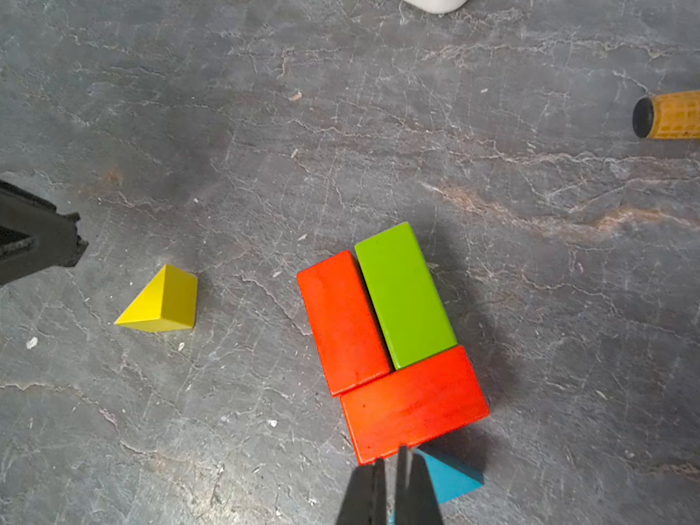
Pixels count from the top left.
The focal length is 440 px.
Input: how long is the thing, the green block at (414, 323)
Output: The overall length of the green block at (414, 323) works out to 6 cm.
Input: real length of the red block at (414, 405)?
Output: The longest measurement of the red block at (414, 405) is around 6 cm.
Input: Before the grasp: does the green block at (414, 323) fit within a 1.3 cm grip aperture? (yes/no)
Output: no
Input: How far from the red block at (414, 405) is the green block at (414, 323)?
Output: The distance of the green block at (414, 323) from the red block at (414, 405) is about 3 cm.
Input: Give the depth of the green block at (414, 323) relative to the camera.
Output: The distance between the camera and the green block at (414, 323) comes out to 20 cm.
